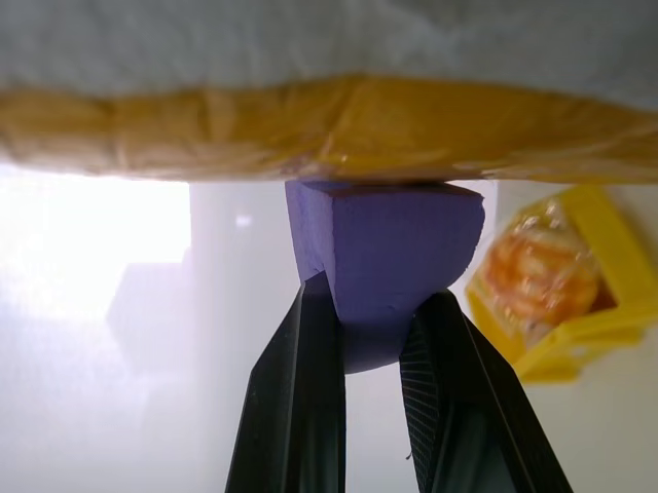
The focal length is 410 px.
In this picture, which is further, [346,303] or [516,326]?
[516,326]

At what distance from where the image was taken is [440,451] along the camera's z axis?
6.6cm

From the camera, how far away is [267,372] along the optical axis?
0.064 m

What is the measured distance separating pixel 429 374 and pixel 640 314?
301 millimetres

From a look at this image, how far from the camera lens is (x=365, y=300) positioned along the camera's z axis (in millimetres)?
71

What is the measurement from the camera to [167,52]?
50 millimetres

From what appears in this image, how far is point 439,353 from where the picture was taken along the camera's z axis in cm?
6.7

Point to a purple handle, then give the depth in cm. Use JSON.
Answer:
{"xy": [386, 267], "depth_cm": 6.7}

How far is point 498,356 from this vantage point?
6.8 centimetres

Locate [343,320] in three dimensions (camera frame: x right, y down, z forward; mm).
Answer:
(3, 13, 73)

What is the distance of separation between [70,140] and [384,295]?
56 mm

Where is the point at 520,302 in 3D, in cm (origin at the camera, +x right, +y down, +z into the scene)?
(16.8, 4.7, 35.3)

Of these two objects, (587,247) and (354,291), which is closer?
(354,291)

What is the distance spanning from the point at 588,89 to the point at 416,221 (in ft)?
0.098

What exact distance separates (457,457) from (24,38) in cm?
8.4

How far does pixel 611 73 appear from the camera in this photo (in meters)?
0.055

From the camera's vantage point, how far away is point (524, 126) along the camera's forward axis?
0.061 meters

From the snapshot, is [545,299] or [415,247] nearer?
[415,247]
